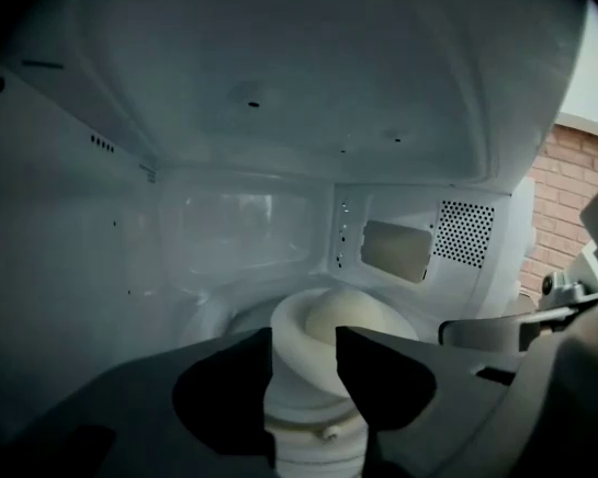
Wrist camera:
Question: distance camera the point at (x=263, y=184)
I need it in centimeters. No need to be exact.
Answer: about 24 centimeters

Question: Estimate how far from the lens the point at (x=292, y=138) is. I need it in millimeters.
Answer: about 137 millimeters

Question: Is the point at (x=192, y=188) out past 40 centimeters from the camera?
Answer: no

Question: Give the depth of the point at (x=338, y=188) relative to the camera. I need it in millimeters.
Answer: about 288 millimeters

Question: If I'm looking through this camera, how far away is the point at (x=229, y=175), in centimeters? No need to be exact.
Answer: about 21 centimeters

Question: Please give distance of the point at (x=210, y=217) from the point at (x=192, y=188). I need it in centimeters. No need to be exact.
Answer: about 5 centimeters

